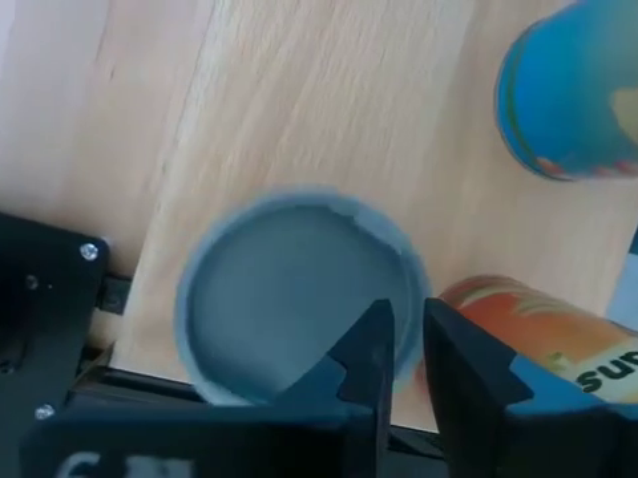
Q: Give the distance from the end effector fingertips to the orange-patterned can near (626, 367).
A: 2.1 in
